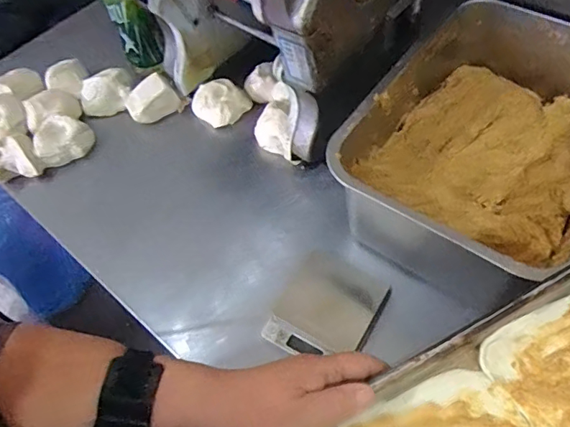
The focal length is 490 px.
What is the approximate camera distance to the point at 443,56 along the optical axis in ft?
2.046

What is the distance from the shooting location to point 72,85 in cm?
74.6

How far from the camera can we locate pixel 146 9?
0.671 m

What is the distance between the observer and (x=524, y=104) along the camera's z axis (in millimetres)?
624

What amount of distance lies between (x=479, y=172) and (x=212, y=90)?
395 millimetres

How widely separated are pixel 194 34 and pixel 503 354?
0.577m

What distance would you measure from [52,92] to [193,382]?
0.571 meters

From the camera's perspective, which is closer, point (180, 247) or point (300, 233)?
point (300, 233)

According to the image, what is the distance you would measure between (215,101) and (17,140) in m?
0.281

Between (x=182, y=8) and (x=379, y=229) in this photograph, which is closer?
(x=379, y=229)

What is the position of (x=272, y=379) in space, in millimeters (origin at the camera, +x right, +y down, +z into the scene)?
(-8, 114, 338)

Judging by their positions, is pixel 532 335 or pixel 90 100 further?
pixel 90 100

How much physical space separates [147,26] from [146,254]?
0.334 m

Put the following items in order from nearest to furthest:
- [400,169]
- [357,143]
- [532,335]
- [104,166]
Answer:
[532,335]
[357,143]
[400,169]
[104,166]

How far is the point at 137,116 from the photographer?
0.740 meters

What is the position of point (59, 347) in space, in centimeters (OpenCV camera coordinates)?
(-15.8, 9.4, 34.9)

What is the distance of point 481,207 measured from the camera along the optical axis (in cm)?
57.4

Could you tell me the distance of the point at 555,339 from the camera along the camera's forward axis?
368mm

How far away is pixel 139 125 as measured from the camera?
0.751m

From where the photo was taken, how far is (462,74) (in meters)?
0.666

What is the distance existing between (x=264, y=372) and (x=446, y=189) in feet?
1.151

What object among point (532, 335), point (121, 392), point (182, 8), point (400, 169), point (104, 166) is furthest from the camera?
point (104, 166)

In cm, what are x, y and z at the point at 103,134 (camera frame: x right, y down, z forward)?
(-27.7, -12.1, 76.0)
